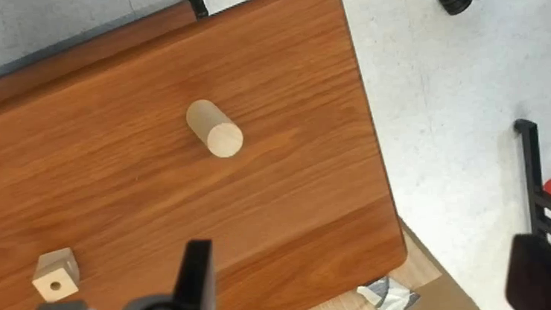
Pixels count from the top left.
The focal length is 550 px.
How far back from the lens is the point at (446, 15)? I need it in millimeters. The camera is 1394 mm from the point at (446, 15).
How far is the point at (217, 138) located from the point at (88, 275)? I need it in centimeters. That's roughly 20.9 cm.
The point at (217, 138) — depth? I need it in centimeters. That's 45.9 cm.
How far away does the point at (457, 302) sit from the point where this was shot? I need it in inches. About 24.3 in from the camera.
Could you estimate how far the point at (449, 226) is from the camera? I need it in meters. Roughly 1.643 m.
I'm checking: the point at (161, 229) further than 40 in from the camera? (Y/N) N
